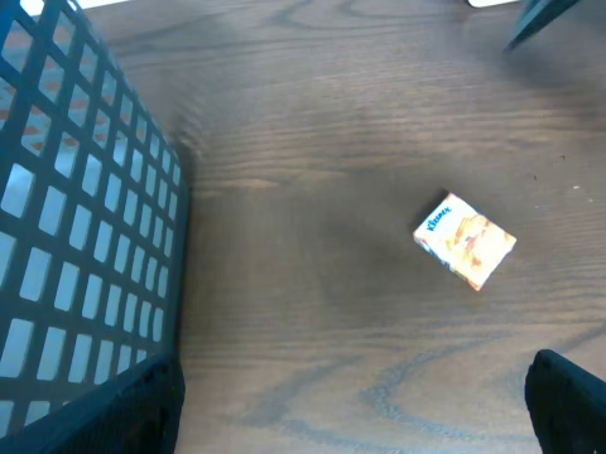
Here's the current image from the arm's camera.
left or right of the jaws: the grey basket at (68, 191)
Left.

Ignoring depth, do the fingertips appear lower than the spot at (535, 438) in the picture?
No.

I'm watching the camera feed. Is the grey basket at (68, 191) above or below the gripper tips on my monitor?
Above.

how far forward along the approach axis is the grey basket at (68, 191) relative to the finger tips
151 mm.

